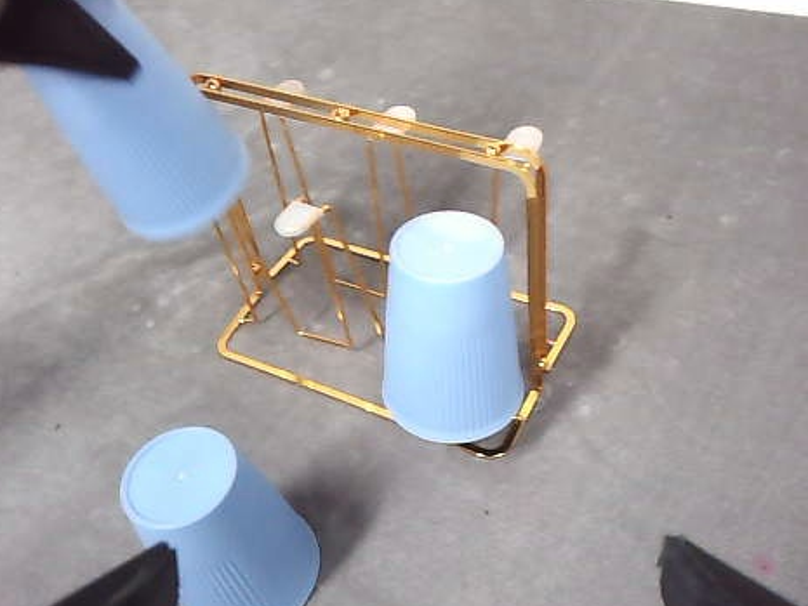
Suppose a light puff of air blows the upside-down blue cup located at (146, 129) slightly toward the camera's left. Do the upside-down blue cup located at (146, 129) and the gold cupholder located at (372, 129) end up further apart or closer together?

Further apart.

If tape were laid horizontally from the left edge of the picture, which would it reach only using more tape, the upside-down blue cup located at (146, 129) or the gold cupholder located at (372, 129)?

The gold cupholder.

